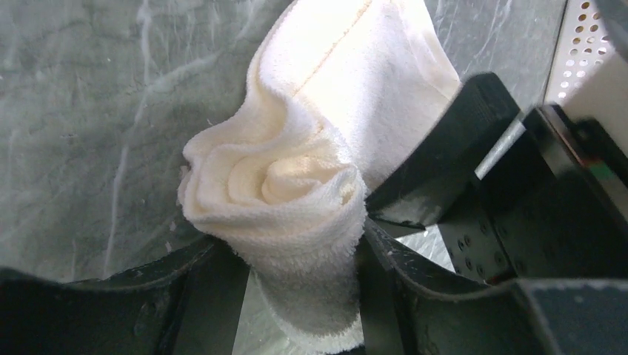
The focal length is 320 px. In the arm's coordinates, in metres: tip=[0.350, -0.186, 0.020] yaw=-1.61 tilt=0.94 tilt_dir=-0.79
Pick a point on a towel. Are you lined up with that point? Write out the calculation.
Towel: pixel (352, 77)
Going straight down, the gripper lands at: (274, 206)
Error right in the image ≈ 0.039 m
Error up in the image ≈ 0.065 m
Image right, in the arm's axes = (cos(yaw), sin(yaw)) = (cos(-1.61), sin(-1.61)) = (-0.039, -0.999)
Image up, in the arm's axes = (-sin(yaw), cos(yaw)) = (0.999, -0.039)
Move = error right × image right + error up × image up = 0.039 × (-0.039, -0.999) + 0.065 × (0.999, -0.039) = (0.063, -0.041) m
Goal = tip + move = (0.350, -0.186) + (0.063, -0.041) = (0.413, -0.227) m
Length of the move = √(0.063² + (-0.041)²) = 0.075 m
Lined up (within 0.02 m)? 0.075 ≥ 0.02, so no
